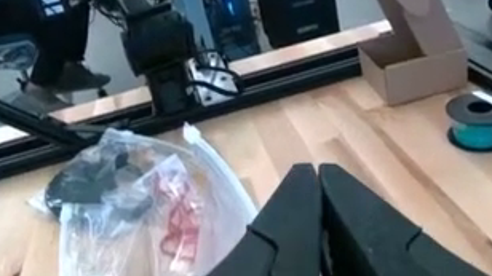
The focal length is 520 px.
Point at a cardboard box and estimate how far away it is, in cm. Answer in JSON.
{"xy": [424, 45], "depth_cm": 60.6}
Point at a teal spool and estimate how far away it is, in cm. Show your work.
Location: (483, 133)
Edges: (482, 99), (482, 150)
Size in the image = 150 - 99 = 51 px
True size: about 5.4 cm
Depth = focal length * true size / size in the image = 520 * 5.4 / 51 = 55.1 cm
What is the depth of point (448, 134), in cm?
55.4
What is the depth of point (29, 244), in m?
0.524
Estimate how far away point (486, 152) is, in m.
0.512
